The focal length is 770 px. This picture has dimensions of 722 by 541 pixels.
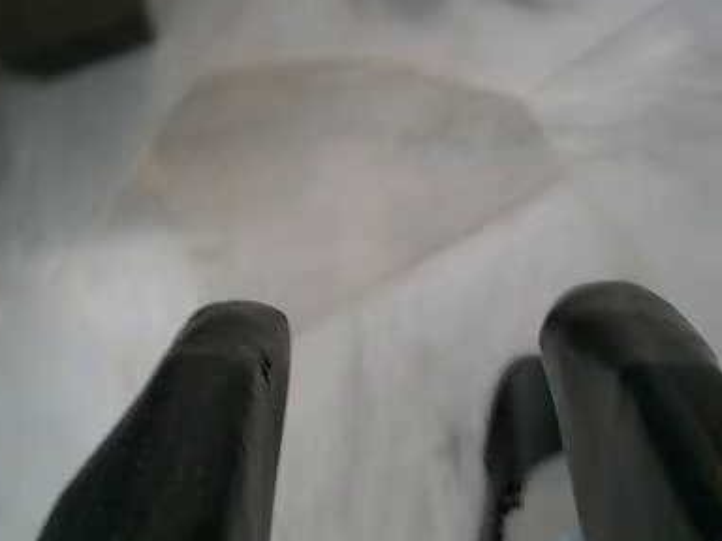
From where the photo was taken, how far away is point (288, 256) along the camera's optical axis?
0.671 m

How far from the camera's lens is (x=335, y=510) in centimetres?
64.1

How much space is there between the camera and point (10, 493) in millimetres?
667

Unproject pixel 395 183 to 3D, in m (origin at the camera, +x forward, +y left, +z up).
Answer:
(0.672, -0.030, 0.077)

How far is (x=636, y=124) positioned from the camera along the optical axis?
2.183 feet

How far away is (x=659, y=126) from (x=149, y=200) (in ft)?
1.494

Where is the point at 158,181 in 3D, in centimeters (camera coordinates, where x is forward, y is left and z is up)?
(69.2, 18.3, 8.1)

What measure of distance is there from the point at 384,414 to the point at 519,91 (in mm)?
307

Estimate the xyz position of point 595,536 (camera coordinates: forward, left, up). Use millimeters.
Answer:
(88, -27, -31)

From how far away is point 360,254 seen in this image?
66.7cm

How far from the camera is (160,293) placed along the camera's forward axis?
2.220 ft

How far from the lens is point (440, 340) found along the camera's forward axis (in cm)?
65.3

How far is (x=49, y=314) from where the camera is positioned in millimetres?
683

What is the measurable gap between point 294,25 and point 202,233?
0.209 meters

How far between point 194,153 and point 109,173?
8.1cm

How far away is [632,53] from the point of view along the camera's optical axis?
673mm

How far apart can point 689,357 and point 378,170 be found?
0.608 meters

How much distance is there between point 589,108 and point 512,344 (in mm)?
219
